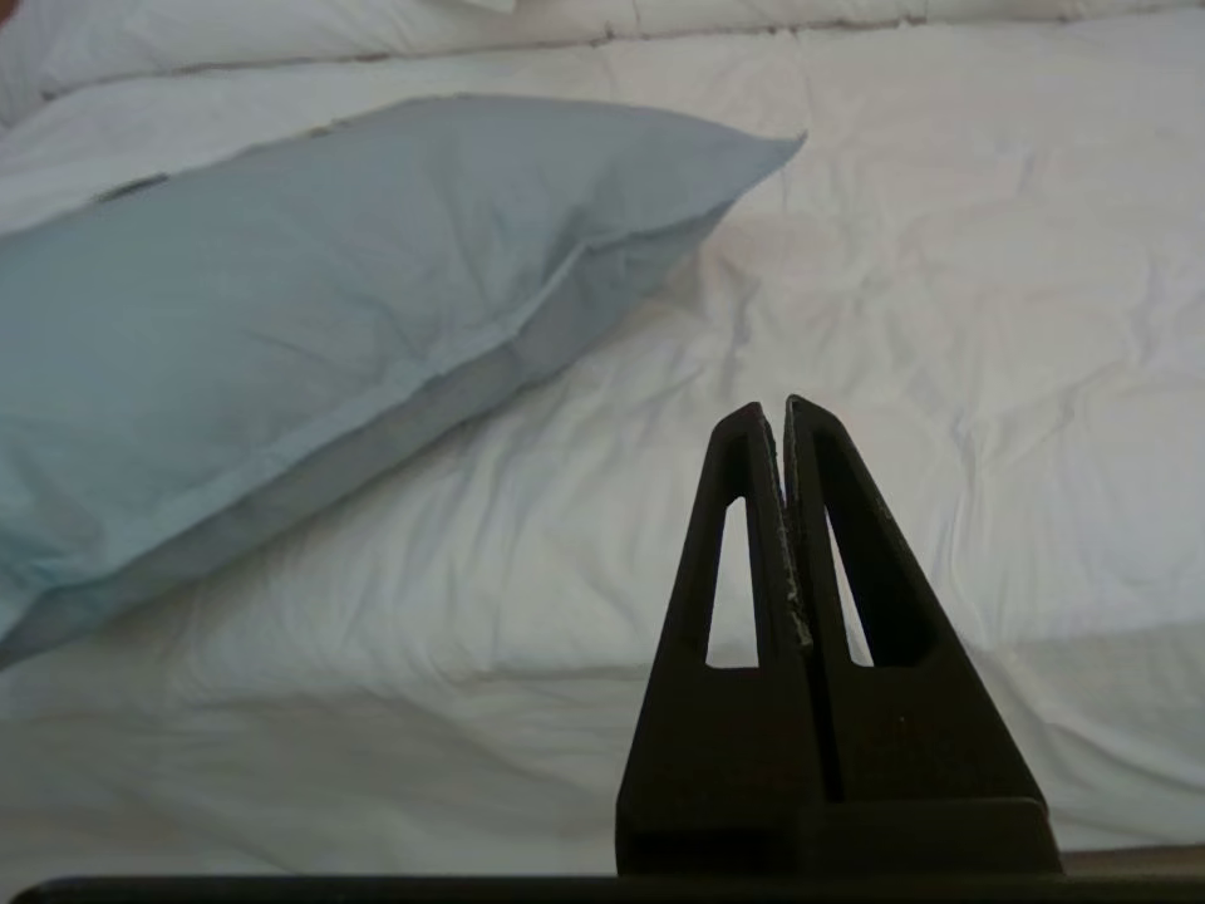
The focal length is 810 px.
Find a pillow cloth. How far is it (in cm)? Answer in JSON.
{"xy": [196, 353], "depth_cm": 36.1}
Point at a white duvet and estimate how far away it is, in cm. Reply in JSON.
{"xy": [1117, 259], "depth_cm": 65.9}
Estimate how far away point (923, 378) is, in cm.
55.3
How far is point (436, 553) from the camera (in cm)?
45.9
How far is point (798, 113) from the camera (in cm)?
90.5
